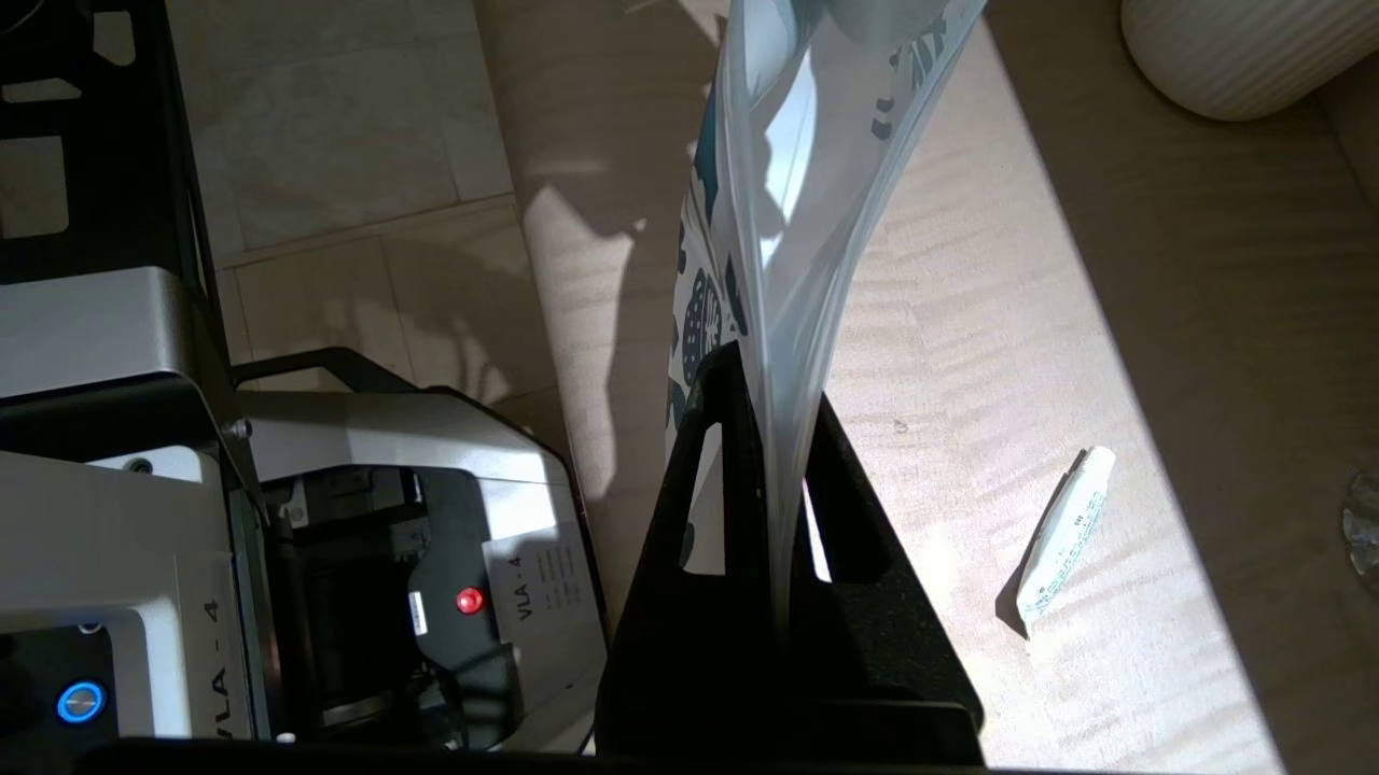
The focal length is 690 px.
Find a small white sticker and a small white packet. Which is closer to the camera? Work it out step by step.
Small white sticker: at (414, 595), depth: about 69.3 cm
Small white packet: at (1074, 512), depth: about 24.0 cm
Compare the depths: 24.0 < 69.3
Answer: small white packet
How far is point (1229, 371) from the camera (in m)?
0.273
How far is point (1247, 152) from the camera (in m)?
0.302
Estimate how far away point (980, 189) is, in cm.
27.8
